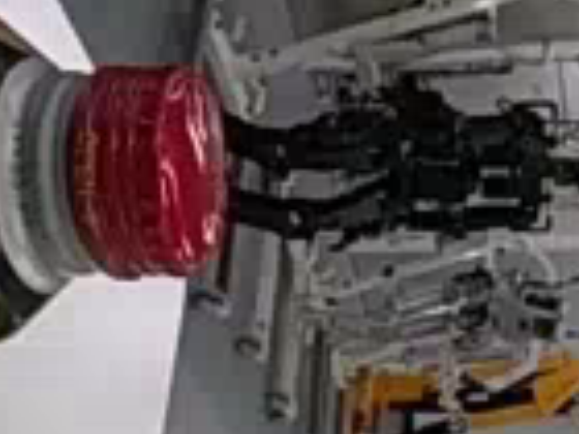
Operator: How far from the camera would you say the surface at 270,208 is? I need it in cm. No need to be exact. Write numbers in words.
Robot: Two hundred seventy-eight centimetres.
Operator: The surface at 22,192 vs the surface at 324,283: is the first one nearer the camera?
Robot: Yes.
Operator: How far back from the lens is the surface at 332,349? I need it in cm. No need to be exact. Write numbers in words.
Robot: Four hundred eighty-two centimetres.
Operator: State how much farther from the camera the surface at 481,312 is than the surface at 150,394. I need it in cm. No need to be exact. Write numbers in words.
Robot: Three hundred twenty-two centimetres.
